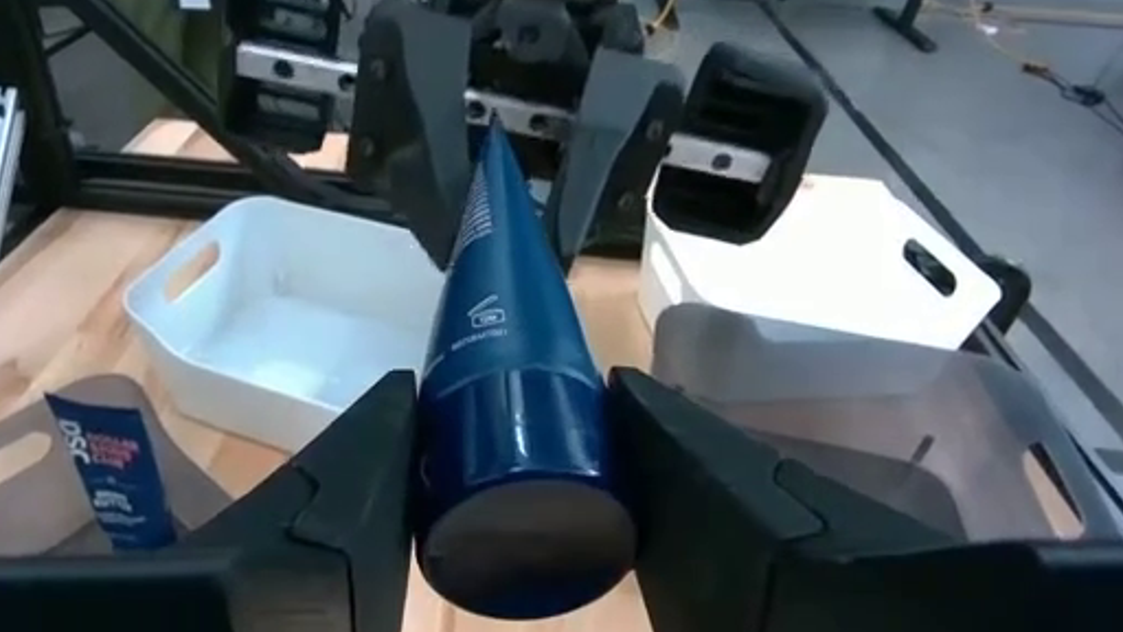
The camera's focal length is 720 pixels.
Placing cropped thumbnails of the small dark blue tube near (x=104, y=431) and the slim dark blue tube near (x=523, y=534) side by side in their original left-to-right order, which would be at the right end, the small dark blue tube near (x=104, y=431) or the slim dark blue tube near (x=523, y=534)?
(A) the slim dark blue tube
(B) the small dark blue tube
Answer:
(A) the slim dark blue tube
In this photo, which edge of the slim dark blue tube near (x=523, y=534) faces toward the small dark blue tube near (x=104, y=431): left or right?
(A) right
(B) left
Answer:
(B) left
